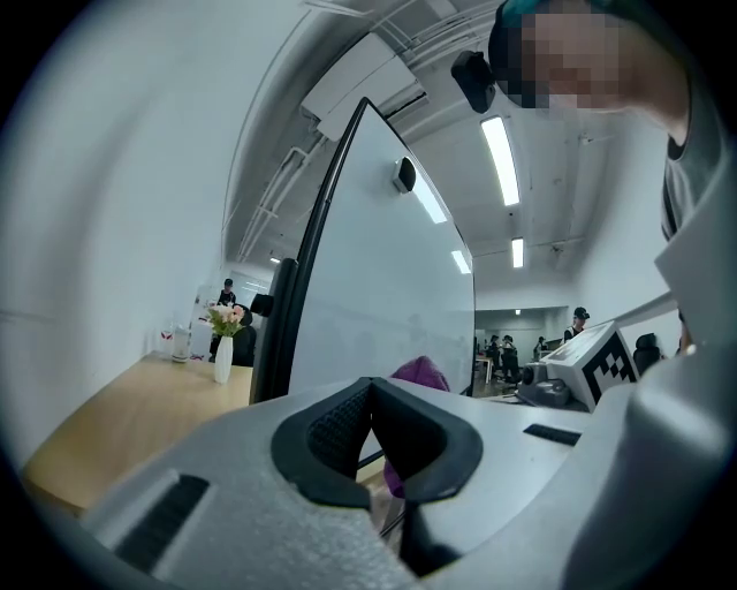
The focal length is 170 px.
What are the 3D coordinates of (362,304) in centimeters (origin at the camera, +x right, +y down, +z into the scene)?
(-1.0, 2.0, 28.4)

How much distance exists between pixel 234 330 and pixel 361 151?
81.3 centimetres

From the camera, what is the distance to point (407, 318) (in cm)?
38.8

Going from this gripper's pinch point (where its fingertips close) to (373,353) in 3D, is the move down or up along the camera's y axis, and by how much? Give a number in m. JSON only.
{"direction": "down", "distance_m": 0.053}

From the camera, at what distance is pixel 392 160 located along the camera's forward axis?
0.404 metres

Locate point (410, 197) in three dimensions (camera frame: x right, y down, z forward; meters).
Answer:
(0.122, -0.274, 0.456)

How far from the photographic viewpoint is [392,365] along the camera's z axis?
13.19 inches

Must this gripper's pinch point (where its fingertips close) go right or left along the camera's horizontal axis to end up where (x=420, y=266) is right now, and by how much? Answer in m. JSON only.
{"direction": "right", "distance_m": 0.137}

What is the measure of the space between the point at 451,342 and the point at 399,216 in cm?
53.4

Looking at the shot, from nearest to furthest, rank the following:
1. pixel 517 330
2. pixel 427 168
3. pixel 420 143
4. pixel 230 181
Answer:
pixel 230 181 → pixel 420 143 → pixel 427 168 → pixel 517 330

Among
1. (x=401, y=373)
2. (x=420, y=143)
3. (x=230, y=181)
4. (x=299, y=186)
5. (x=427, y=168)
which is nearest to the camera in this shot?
(x=401, y=373)

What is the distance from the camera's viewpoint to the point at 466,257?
1.014m

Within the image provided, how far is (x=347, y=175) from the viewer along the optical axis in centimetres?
27.6

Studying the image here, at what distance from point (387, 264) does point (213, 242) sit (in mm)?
2451

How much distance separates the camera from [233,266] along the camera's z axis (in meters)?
3.447

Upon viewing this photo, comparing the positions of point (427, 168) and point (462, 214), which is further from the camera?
point (462, 214)

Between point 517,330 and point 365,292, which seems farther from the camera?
point 517,330

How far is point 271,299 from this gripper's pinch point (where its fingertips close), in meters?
0.136

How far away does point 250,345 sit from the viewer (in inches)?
47.49

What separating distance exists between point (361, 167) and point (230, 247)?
446.1 cm

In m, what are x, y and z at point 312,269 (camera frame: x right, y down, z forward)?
(-0.072, -0.031, 0.218)

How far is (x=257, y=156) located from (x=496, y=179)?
337.1cm

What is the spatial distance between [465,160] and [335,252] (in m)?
2.721

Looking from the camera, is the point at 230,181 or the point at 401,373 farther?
the point at 230,181

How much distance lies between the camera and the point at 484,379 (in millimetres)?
4595

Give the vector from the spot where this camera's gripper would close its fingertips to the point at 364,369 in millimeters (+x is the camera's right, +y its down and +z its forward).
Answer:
(-14, 75, 167)

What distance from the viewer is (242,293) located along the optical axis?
3.570 metres
